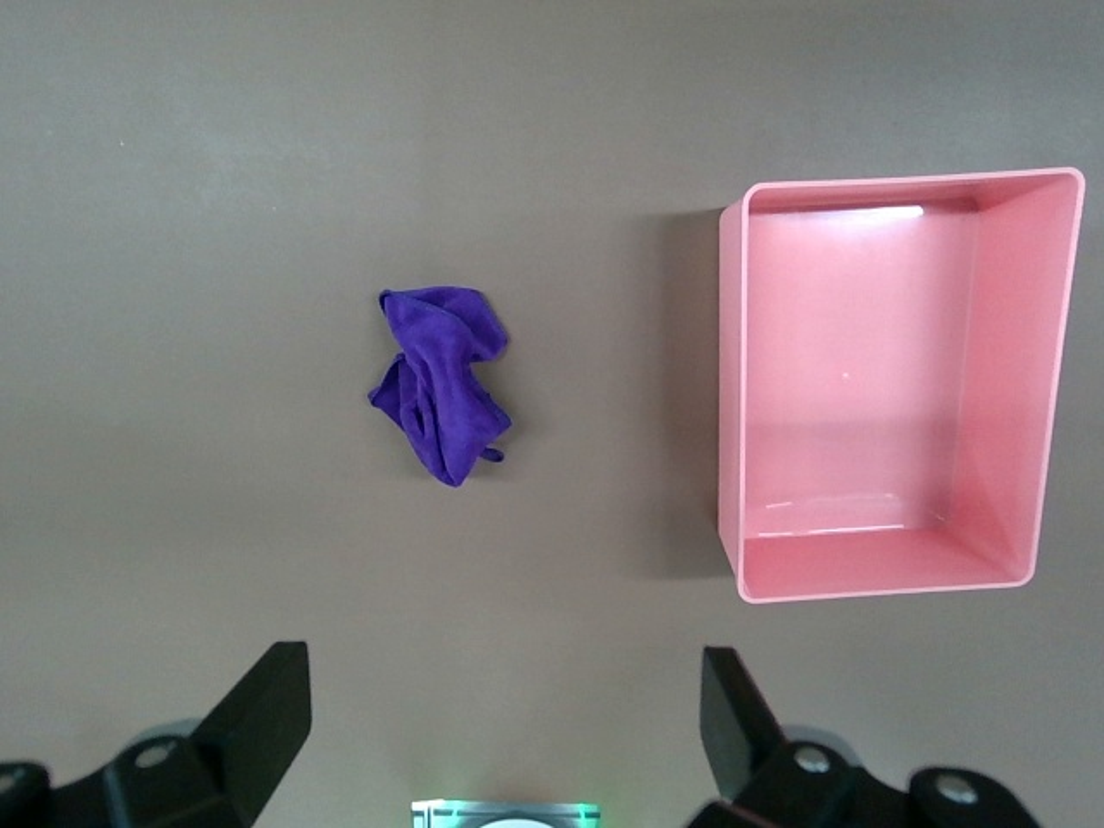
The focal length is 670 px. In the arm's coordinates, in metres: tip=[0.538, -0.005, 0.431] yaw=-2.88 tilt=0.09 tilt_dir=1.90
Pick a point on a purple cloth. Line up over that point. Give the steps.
Purple cloth: pixel (445, 328)
Where the gripper would land: (535, 380)
Offset right in the image ≈ -0.069 m
Offset up in the image ≈ 0.052 m
Image right, in the arm's axes = (cos(yaw), sin(yaw)) = (cos(-2.88), sin(-2.88)) = (-0.966, -0.259)
Image up, in the arm's axes = (-sin(yaw), cos(yaw)) = (0.259, -0.966)
Move = offset right × image right + offset up × image up = -0.069 × (-0.966, -0.259) + 0.052 × (0.259, -0.966) = (0.080, -0.032) m
Goal = tip + move = (0.538, -0.005) + (0.080, -0.032) = (0.618, -0.037) m
Distance to move = √(0.080² + (-0.032)²) = 0.086 m
Lined up to begin with (within 0.02 m)? 0.086 ≥ 0.02, so no
